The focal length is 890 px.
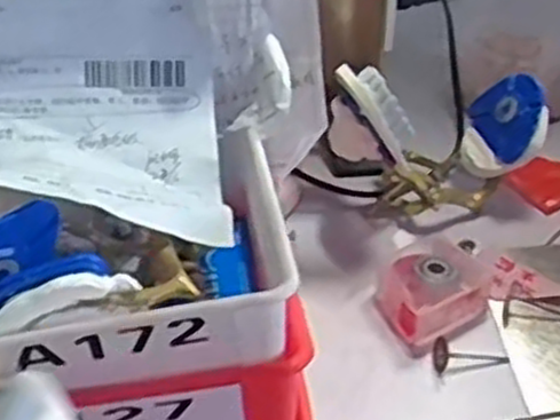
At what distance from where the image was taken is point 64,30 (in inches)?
17.70

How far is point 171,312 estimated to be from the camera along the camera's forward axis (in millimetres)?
342

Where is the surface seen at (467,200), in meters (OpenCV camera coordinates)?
(0.130, -0.006, 0.635)

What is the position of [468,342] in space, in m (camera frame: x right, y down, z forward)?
(0.112, 0.079, 0.540)

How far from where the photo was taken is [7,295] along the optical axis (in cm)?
33.8

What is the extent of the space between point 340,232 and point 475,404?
16.8 centimetres

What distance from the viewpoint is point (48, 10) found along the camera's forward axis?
444 millimetres

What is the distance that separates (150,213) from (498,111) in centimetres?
33.7

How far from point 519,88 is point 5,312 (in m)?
0.414

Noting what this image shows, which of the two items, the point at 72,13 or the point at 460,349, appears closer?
the point at 72,13

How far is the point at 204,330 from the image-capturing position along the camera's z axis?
353mm

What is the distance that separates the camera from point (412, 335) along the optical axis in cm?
54.2

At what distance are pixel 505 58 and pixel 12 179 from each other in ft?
1.478

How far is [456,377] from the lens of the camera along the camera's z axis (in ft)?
1.712

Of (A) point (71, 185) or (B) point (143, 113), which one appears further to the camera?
(B) point (143, 113)

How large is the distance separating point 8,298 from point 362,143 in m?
0.299

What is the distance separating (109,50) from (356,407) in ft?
0.781

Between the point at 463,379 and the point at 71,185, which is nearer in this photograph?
the point at 71,185

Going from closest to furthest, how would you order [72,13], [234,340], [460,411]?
[234,340], [72,13], [460,411]

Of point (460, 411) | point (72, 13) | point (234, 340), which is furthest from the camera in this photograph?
point (460, 411)

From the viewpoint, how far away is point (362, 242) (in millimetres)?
626

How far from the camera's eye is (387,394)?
0.515m

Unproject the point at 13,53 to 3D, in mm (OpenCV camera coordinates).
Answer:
(-135, -79, 447)
